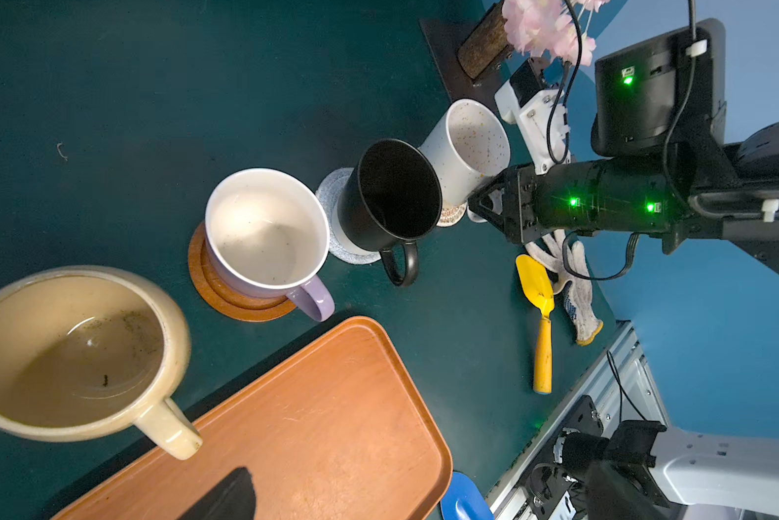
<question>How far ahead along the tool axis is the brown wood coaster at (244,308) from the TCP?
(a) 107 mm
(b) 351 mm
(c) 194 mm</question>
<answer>c</answer>
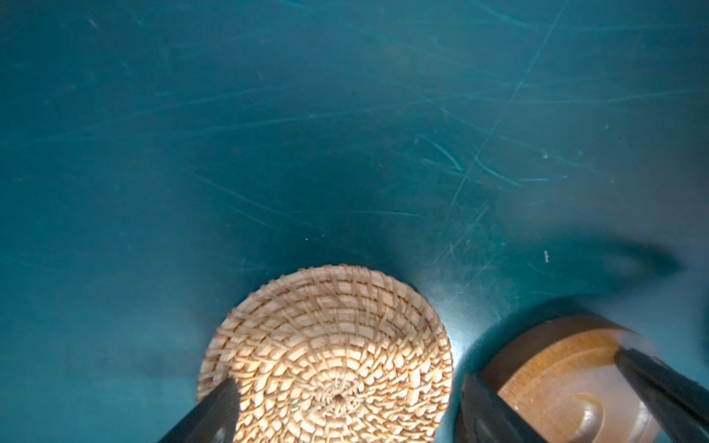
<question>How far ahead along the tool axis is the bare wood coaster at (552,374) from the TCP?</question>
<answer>9 mm</answer>
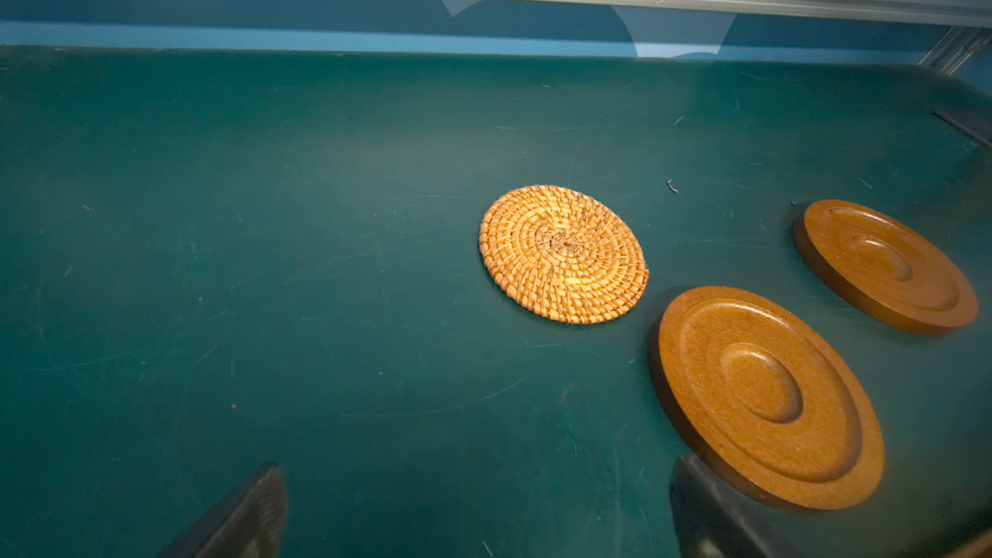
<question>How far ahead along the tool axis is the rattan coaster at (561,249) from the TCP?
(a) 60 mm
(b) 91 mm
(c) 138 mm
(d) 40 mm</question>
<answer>c</answer>
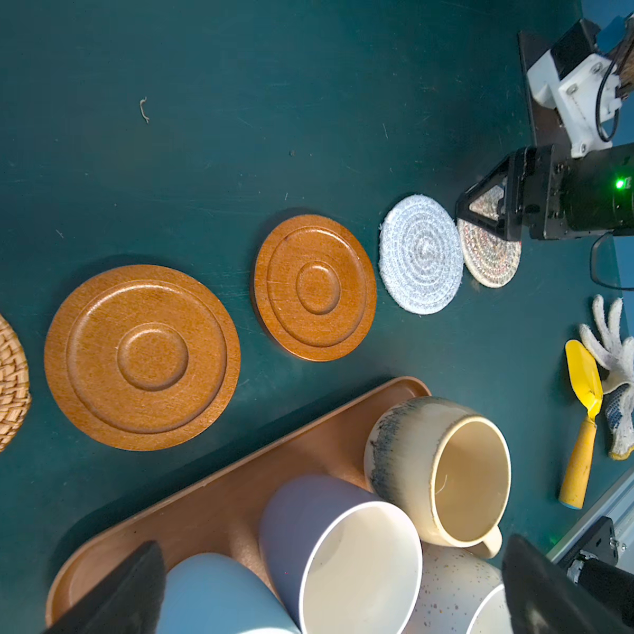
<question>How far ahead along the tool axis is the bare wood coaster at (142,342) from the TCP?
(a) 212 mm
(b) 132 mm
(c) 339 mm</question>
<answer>b</answer>
